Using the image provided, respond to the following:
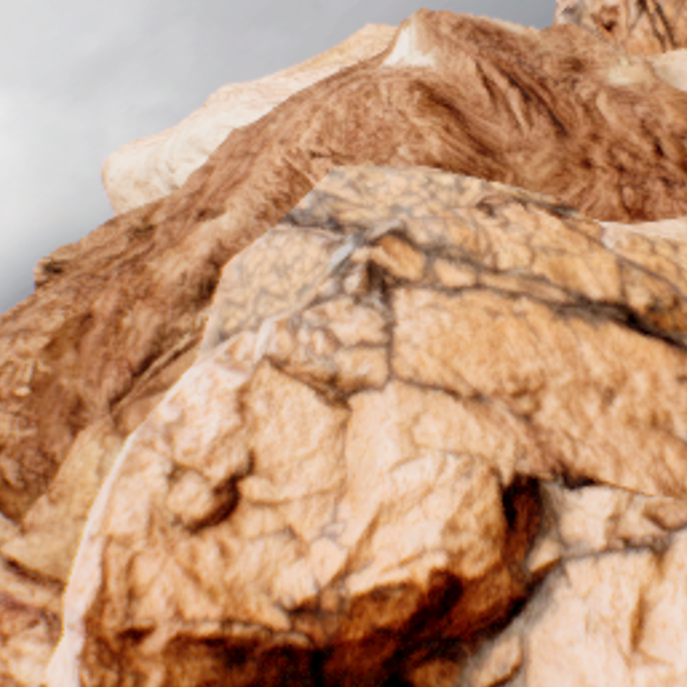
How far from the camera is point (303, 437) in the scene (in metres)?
10.2

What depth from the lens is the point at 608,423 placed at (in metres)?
10.4

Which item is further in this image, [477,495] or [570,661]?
[477,495]

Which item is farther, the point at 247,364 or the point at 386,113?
the point at 386,113

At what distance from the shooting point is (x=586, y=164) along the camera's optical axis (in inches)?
685

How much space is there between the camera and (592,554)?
29.4 ft

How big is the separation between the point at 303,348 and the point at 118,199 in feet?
92.2

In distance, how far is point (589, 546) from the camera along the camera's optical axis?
9.02 meters

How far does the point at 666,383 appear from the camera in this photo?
36.4 ft

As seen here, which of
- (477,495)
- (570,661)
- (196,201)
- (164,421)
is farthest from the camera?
(196,201)

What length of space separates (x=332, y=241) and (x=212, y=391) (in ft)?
8.98

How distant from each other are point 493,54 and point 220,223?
7.13m

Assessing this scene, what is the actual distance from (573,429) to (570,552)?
1565mm

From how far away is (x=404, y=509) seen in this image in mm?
9158

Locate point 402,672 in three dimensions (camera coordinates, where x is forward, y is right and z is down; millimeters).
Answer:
(9659, 685, 3188)

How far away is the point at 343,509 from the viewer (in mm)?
9543

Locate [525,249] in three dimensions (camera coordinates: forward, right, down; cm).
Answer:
(1205, 260, -134)

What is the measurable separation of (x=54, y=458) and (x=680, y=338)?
37.3ft

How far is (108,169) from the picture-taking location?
37.2 m

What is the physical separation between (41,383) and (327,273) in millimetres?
8012

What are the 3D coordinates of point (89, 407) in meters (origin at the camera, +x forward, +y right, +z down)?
(17.51, -4.56, 0.96)

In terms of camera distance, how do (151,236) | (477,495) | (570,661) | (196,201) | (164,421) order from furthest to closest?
(151,236), (196,201), (164,421), (477,495), (570,661)

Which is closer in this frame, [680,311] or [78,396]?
[680,311]
